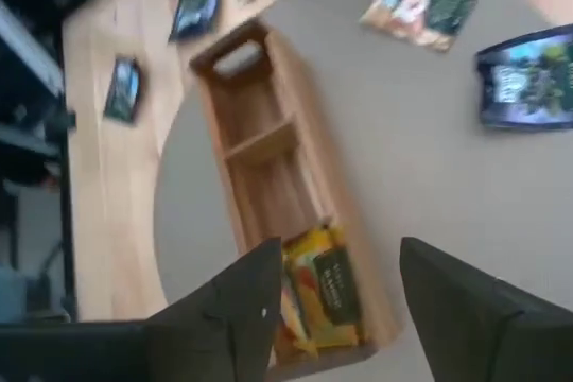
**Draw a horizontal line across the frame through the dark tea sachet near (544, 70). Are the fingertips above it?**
No.

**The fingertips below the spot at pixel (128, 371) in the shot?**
No.

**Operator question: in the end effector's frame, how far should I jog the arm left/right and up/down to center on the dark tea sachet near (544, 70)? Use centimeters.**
It's 13.6 cm to the right and 5.3 cm up in the gripper's frame.

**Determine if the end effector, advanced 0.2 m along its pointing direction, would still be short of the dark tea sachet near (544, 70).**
No

